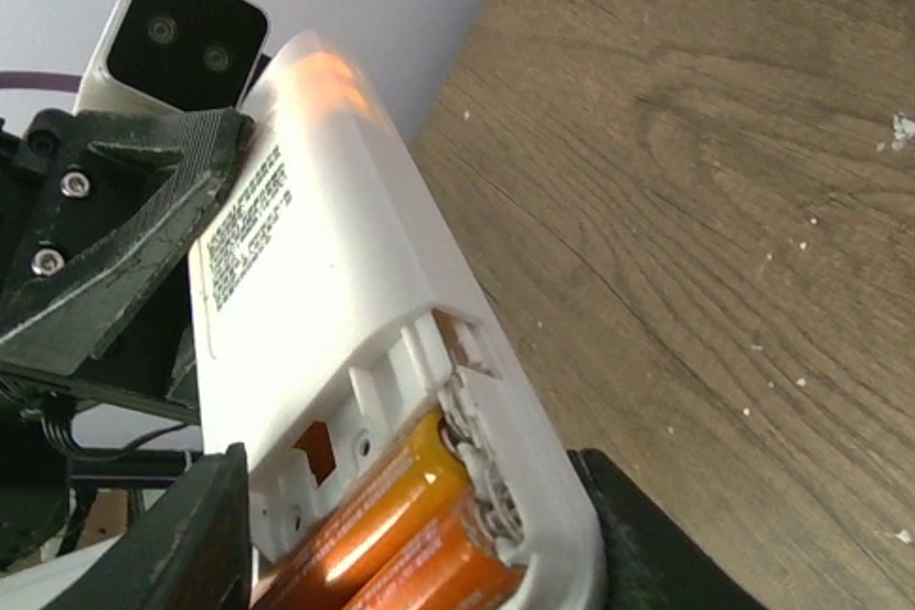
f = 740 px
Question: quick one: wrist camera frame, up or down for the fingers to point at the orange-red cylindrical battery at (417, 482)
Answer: up

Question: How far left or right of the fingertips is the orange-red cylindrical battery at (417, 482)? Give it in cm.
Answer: 0.2 cm left

